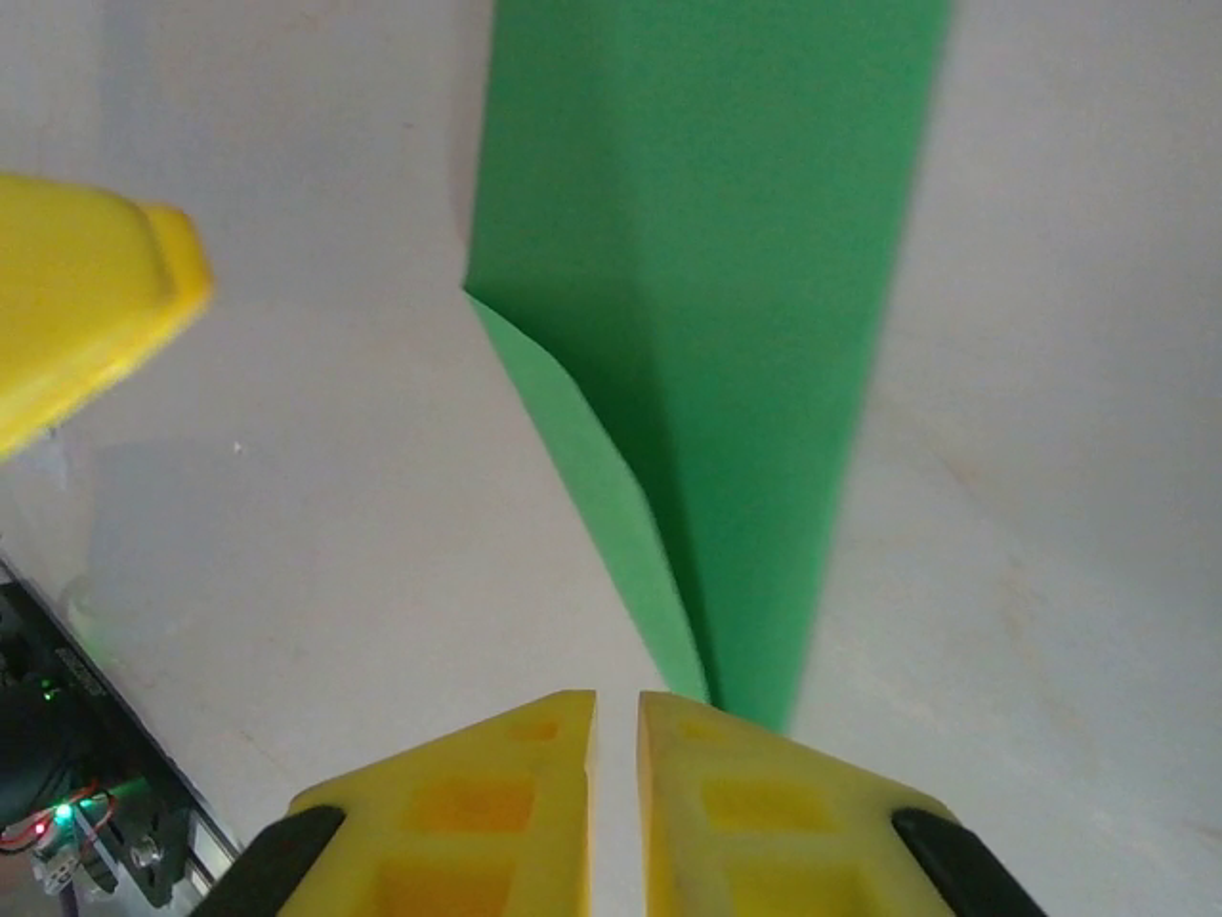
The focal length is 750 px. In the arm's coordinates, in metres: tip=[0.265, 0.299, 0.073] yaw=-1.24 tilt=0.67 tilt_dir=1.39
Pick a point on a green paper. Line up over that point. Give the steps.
Green paper: pixel (697, 161)
Where the gripper would land: (798, 594)
Gap right in the image ≈ -0.023 m
Gap up in the image ≈ 0.082 m
Image right, in the arm's axes = (cos(yaw), sin(yaw)) = (cos(-1.24), sin(-1.24)) = (0.325, -0.946)
Image up, in the arm's axes = (-sin(yaw), cos(yaw)) = (0.946, 0.325)
Move = gap right * image right + gap up * image up = -0.023 * (0.325, -0.946) + 0.082 * (0.946, 0.325) = (0.070, 0.048) m
Target = tip + move = (0.265, 0.299) + (0.070, 0.048) = (0.335, 0.347) m
Distance to move = sqrt(0.070^2 + 0.048^2) = 0.085 m
Already lined up (within 0.02 m)? 0.085 >= 0.02, so no
